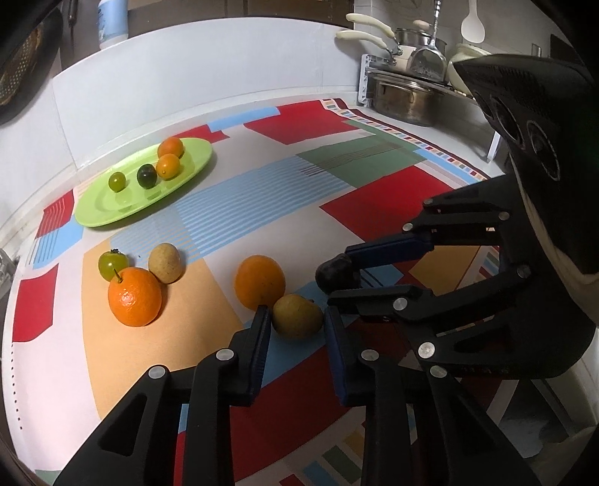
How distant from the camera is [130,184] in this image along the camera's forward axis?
9.94 inches

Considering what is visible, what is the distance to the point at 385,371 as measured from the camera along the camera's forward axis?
6.6 cm

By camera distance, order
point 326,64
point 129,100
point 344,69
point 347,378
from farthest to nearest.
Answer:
1. point 344,69
2. point 326,64
3. point 129,100
4. point 347,378

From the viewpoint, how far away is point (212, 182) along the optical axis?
0.245 metres

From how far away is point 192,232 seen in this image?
0.617ft

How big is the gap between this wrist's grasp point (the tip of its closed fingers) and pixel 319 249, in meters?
0.059

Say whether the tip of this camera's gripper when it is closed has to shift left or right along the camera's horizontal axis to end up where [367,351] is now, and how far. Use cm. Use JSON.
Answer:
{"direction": "right", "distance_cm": 2.7}

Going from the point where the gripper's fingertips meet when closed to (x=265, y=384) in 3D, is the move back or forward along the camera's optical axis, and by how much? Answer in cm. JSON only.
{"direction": "back", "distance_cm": 2.2}

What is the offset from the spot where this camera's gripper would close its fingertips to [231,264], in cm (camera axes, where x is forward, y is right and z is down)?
(3.4, -4.7, -2.7)

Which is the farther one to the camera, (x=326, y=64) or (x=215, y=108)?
(x=326, y=64)

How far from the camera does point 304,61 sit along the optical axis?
1.300 feet

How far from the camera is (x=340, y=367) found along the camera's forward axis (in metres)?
0.075

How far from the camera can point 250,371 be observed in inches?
2.83

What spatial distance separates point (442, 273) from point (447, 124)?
0.654 m

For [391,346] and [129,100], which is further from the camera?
[129,100]

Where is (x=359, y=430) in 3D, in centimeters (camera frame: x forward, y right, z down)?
(8.9, 3.2, 9.1)

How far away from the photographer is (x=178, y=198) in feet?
0.739

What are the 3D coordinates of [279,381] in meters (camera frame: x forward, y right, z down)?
(0.110, -0.009, 0.069)

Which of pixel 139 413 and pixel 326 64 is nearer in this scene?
pixel 139 413

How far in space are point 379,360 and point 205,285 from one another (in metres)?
0.124

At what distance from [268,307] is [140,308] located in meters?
0.080

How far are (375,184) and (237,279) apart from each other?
0.188 meters

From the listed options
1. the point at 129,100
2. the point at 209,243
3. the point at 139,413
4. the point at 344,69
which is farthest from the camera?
the point at 344,69

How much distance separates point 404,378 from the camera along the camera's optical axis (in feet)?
0.217

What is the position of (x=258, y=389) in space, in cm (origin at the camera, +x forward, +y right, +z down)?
(7.6, -1.4, 5.2)

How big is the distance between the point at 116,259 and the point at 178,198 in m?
0.108

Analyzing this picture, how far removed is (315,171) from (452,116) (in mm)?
604
